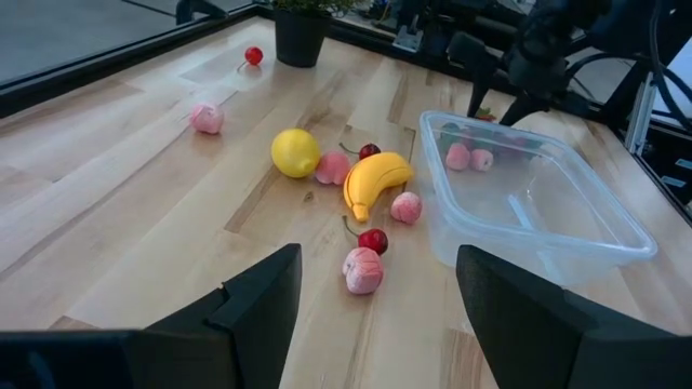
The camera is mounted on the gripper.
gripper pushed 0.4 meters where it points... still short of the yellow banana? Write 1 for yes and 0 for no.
0
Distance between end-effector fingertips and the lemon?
0.288 meters.
